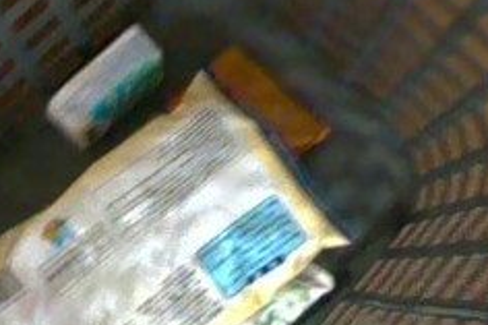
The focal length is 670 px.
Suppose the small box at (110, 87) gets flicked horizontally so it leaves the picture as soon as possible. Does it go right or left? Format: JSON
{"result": "left"}
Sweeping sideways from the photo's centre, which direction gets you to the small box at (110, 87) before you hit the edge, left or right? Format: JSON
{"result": "left"}
